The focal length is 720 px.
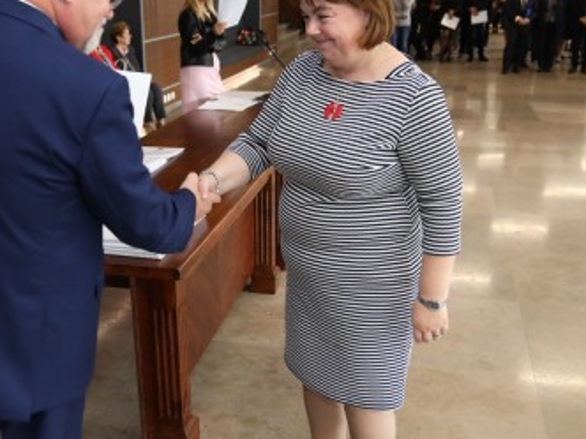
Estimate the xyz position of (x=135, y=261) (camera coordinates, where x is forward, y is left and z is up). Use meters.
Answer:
(1.90, 0.42, -0.11)

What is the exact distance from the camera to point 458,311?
3.47 metres

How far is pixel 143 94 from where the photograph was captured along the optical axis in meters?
2.00

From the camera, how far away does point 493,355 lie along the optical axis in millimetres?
3073

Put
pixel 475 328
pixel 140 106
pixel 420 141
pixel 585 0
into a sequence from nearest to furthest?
pixel 420 141
pixel 140 106
pixel 475 328
pixel 585 0

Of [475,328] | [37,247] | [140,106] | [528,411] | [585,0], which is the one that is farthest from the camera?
[585,0]

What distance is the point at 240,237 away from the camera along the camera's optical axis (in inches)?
131

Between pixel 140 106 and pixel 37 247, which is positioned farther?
pixel 140 106

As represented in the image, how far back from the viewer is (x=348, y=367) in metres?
1.79

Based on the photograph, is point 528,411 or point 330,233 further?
point 528,411

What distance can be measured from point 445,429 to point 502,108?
6725mm

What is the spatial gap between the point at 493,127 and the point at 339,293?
6.29 meters

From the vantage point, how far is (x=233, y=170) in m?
1.84

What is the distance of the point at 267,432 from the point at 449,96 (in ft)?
25.9

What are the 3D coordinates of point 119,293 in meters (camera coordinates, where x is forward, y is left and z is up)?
(3.64, 0.90, -0.38)

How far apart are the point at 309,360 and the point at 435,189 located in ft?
1.86

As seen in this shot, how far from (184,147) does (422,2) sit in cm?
1152

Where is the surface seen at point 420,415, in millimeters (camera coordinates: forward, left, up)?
(2620, -447, -694)

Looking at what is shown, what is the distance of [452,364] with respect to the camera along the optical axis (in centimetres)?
299

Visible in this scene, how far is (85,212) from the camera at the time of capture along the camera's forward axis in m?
1.23

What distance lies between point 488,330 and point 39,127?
261cm

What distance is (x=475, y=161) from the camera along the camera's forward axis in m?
6.27

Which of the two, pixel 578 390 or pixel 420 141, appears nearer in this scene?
pixel 420 141
